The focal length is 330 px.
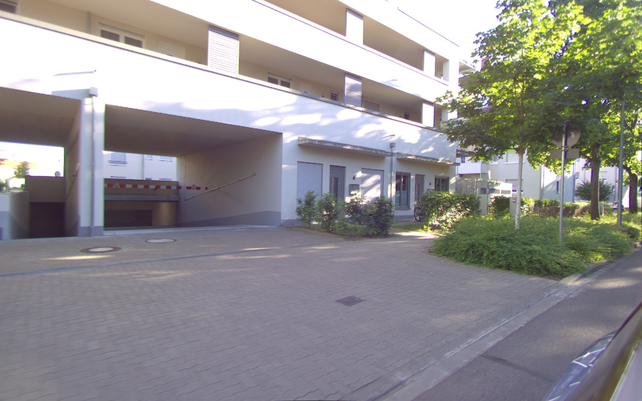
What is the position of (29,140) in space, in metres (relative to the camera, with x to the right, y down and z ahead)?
(-15.12, -2.85, 17.48)

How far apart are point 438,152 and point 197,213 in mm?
15200

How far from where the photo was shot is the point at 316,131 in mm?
14134

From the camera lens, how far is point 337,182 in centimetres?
1510

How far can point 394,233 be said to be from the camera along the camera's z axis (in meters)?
11.5

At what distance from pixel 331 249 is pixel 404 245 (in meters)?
2.10

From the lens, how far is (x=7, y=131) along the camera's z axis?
1483cm

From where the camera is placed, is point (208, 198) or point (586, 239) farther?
point (208, 198)

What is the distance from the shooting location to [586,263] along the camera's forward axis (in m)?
6.69

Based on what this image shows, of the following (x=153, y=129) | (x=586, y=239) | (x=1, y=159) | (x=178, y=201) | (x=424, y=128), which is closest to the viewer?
(x=586, y=239)

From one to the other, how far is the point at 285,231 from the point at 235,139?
6330 mm

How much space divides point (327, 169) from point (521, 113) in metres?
7.77

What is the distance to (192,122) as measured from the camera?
39.1ft

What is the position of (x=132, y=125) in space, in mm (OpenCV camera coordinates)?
(-7016, -2628, 12644)

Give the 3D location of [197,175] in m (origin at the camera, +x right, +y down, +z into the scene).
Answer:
(-7.36, -1.25, 20.53)

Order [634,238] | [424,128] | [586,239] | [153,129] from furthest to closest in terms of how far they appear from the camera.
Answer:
1. [424,128]
2. [153,129]
3. [634,238]
4. [586,239]

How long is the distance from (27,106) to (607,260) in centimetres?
1632

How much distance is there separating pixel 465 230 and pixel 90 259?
8385mm

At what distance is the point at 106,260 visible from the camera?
6.30 m

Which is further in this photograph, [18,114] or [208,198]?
[208,198]

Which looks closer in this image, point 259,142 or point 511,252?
point 511,252

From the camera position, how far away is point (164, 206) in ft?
87.2

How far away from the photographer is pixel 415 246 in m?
8.98
